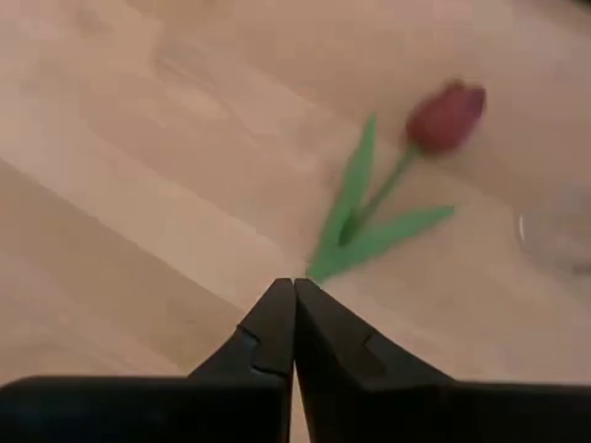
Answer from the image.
- tulip position in the image: (447, 117)
